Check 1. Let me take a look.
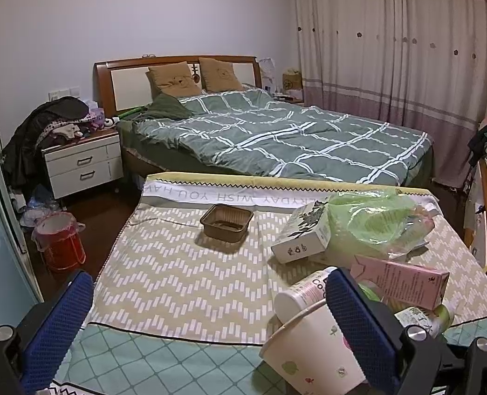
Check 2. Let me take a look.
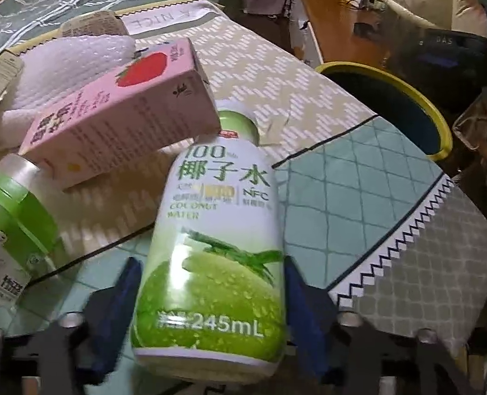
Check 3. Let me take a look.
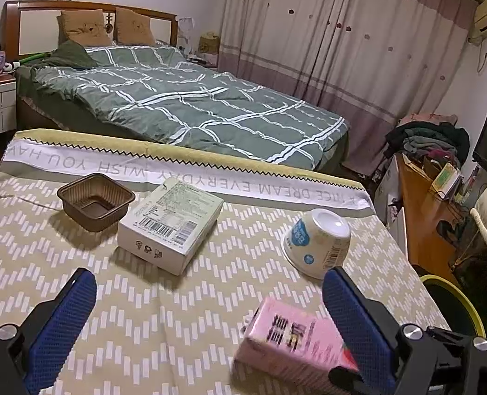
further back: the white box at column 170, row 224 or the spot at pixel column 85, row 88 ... The spot at pixel column 85, row 88
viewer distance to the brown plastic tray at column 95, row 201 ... 31cm
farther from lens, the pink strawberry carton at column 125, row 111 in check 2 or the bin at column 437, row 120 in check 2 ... The bin
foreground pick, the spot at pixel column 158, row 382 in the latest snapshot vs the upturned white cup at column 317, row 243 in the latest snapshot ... The spot at pixel column 158, row 382 in the latest snapshot
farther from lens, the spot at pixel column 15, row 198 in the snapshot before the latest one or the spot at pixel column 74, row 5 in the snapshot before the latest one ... The spot at pixel column 74, row 5 in the snapshot before the latest one
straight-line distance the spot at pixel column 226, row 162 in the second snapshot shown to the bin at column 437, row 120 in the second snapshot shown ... 42cm
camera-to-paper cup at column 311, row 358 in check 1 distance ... 21cm
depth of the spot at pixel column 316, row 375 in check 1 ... 20cm
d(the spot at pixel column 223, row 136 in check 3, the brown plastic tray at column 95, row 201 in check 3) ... 81cm
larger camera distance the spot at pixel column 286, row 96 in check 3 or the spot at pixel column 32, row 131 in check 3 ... The spot at pixel column 286, row 96 in check 3
